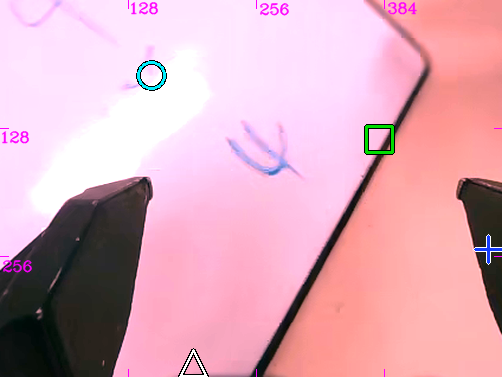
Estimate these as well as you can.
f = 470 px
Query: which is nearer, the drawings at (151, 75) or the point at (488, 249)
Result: the point at (488, 249)
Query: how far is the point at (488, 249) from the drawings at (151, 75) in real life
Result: 0.148 m
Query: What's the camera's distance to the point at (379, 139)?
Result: 0.233 m
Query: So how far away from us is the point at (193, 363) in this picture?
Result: 0.169 m
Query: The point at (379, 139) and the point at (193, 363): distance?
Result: 0.137 m
